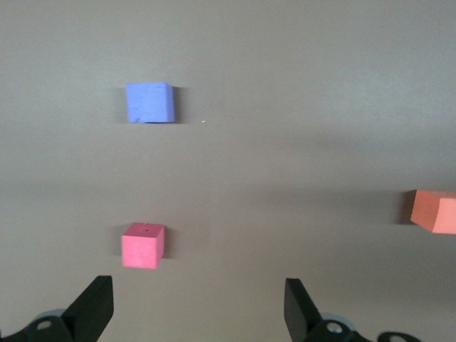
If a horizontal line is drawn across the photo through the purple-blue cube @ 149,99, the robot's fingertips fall below it.
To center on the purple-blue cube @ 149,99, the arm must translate left.
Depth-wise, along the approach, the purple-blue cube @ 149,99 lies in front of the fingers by 294 mm.
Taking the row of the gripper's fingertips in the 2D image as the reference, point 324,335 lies below it.
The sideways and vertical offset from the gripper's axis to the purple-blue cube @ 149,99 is 94 mm to the left and 165 mm up.
